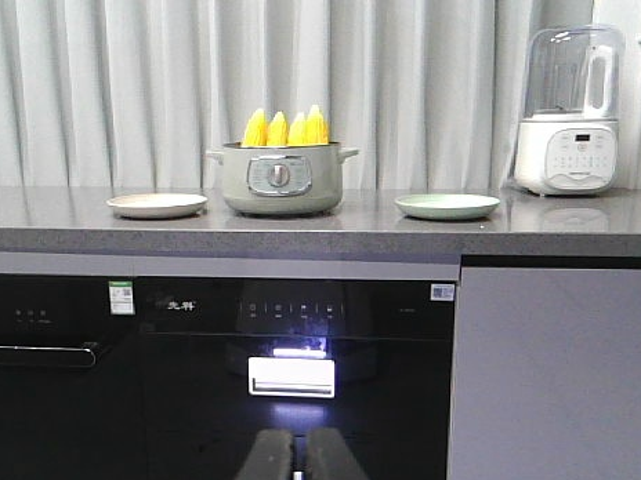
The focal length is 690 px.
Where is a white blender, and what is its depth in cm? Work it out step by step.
Position in the image: (567, 148)
Edges: (564, 194), (572, 28)
Apparent span = √((572 − 564)² + (194 − 28)²) = 166 px
Actual span ≈ 35.9 cm
Depth = focal length × actual span / apparent span = 690 × 35.9 / 166 = 149.2 cm
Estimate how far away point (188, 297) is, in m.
1.27
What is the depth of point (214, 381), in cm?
131.4
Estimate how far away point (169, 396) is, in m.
1.33
